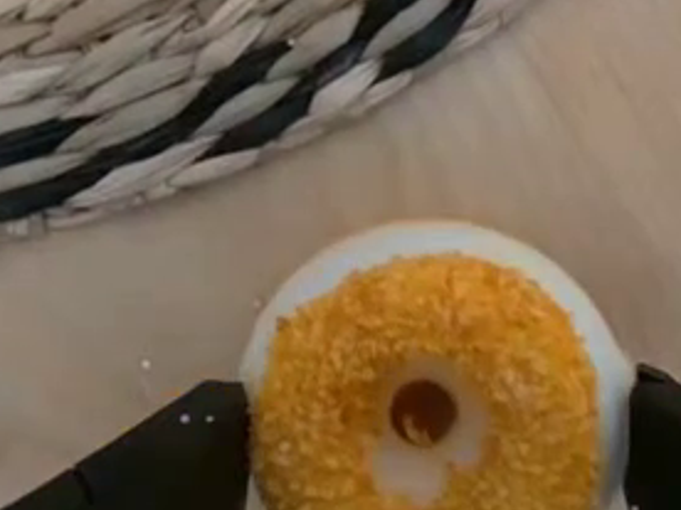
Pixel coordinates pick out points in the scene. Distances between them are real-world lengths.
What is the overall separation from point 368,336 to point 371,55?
36mm

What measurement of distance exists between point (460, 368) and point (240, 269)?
0.032 meters

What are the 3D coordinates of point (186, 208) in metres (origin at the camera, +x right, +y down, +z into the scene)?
(-0.020, -0.006, 0.105)

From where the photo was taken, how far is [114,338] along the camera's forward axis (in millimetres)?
107

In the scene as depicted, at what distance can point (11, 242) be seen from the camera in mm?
105

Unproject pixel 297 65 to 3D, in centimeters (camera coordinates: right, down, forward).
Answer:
(-0.5, -2.4, 10.2)

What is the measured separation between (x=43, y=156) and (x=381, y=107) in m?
0.043

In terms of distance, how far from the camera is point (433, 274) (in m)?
0.093

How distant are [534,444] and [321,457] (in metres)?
0.025

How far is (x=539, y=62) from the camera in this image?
106 mm

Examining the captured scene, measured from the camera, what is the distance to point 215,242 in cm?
10.6

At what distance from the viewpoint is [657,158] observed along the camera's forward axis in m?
0.107

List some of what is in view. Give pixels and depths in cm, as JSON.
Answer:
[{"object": "orange-crumbed donut", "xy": [425, 429], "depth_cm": 9.7}]

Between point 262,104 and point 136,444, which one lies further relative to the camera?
point 262,104

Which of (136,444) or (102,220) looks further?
(102,220)

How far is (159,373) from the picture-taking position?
0.107 metres

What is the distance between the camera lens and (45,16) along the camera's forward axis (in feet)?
0.313
